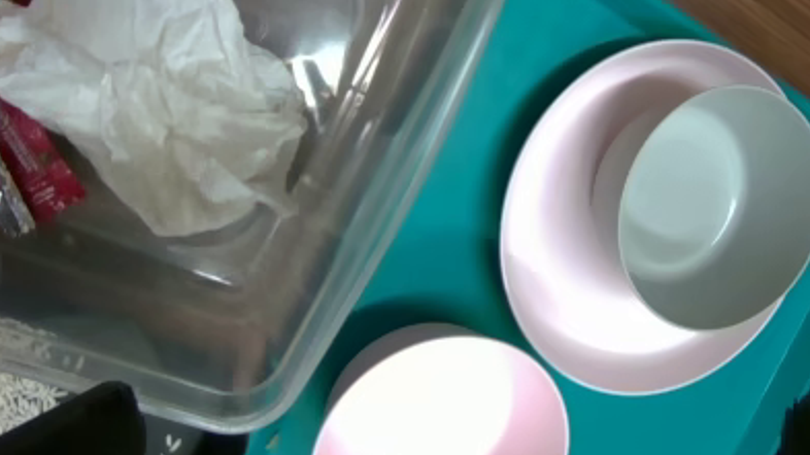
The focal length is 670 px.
Should the hand be moved left or right to match up with the small white bowl @ (444, 439)? Reply in plain English.
Left for the small white bowl @ (444, 439).
Tell me which way, left or right, the TCP should go for the pink plate @ (594, 332). Reply in plain English.
That's right.
my fingertips and the white tissue: how far apart? (in inches) Round it. Reply in plain English.
I'd put it at 8 inches.
Tell me how much farther the gripper must advance to line up with the pink plate @ (594, 332). (in inches) Round it. Reply in plain English.
9 inches.
